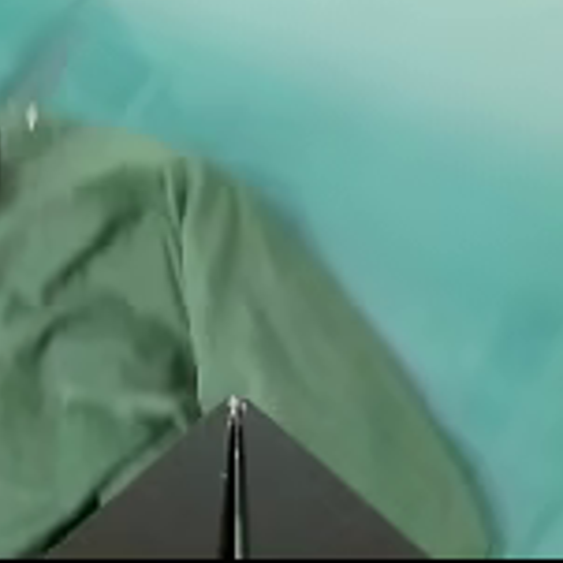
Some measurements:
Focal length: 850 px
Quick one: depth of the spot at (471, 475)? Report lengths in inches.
The depth is 18.7 in.
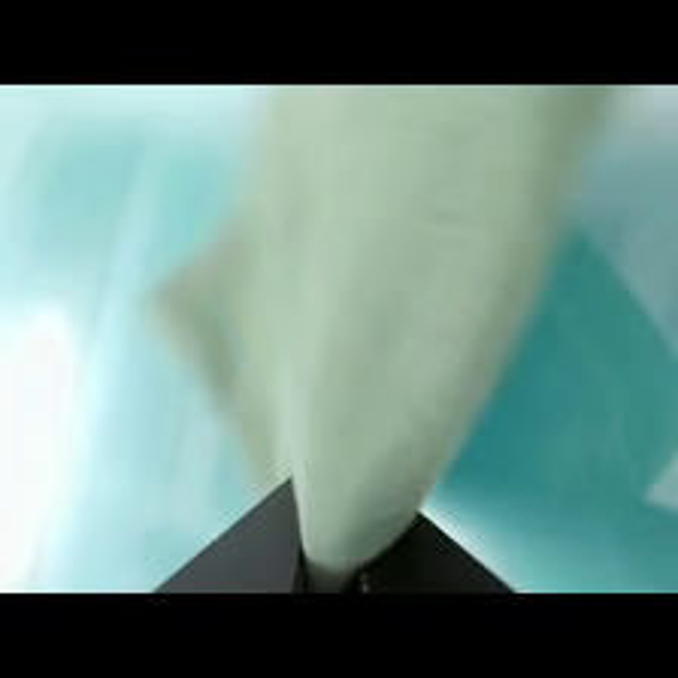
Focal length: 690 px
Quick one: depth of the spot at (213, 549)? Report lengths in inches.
The depth is 4.7 in.
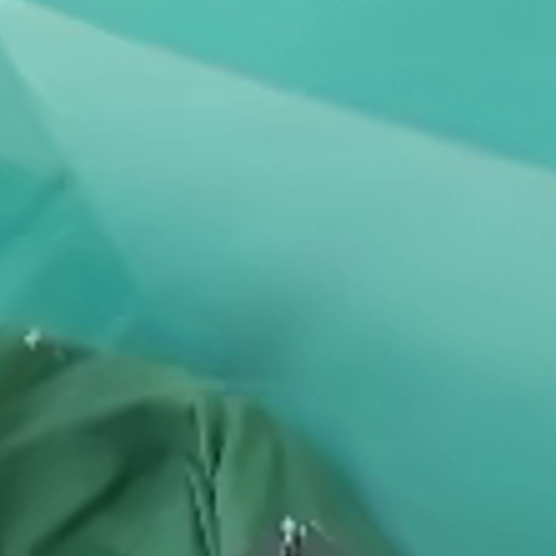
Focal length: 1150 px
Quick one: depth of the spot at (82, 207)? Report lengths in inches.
The depth is 30.4 in.
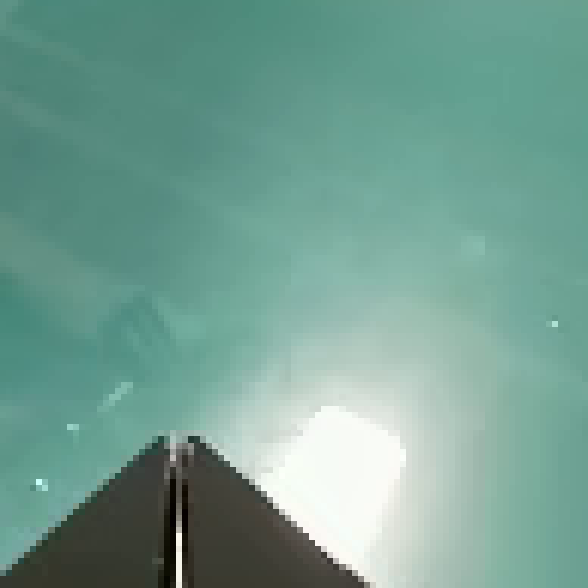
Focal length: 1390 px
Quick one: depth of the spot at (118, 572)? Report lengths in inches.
The depth is 5.0 in.
